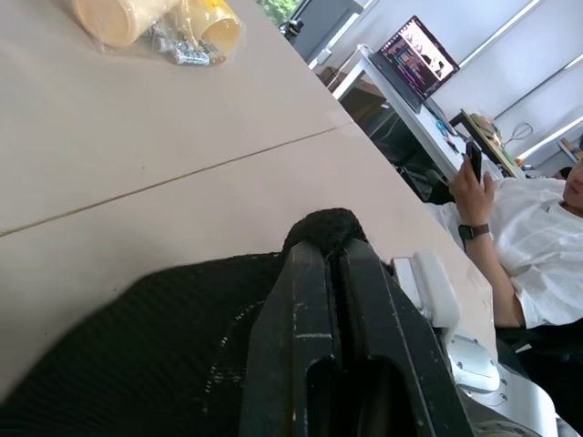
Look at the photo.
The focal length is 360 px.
> Depth check: is point (223, 55) in front of point (227, 199) from the camera's point of view? Answer yes or no.
no
> Depth check: is point (319, 296) in front of point (124, 64) from the camera's point of view? Answer yes or no.
yes
> Depth check: is point (208, 177) in front of point (410, 281) from the camera's point of view? Answer yes or no.
no
> Report the point-to-point distance between point (410, 281) and point (319, 296). I need it in centimeters.
6.9 centimetres
> Give me the depth of point (315, 123). I need it in centimeters.
50.1 centimetres
